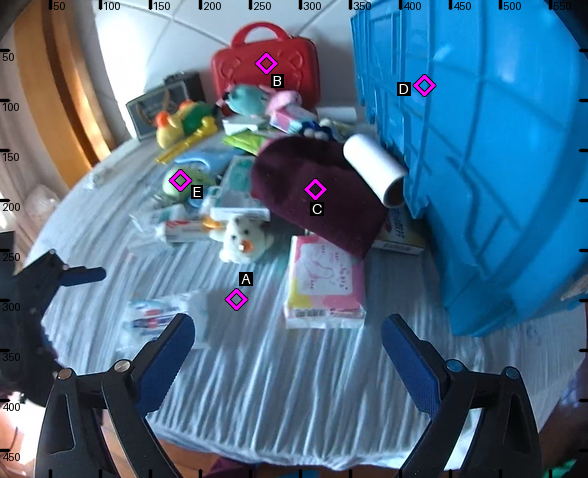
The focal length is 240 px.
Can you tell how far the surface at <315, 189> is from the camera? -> 24.4 cm
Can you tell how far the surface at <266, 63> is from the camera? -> 48.8 cm
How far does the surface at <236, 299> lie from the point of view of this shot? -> 24.1 cm
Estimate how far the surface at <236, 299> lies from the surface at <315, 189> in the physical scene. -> 14.4 cm
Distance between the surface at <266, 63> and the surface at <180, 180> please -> 40.2 cm
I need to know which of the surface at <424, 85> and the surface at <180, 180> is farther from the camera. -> the surface at <180, 180>
